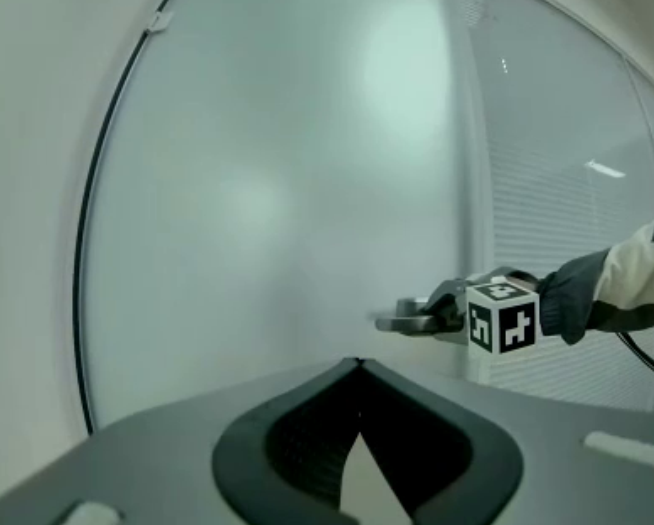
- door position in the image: (270,186)
